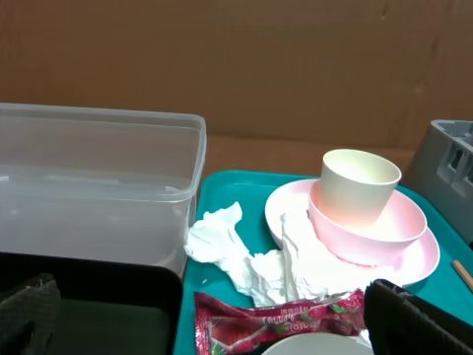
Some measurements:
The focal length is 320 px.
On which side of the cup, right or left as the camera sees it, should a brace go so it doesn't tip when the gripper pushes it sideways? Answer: right
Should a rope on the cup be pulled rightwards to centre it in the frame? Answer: no
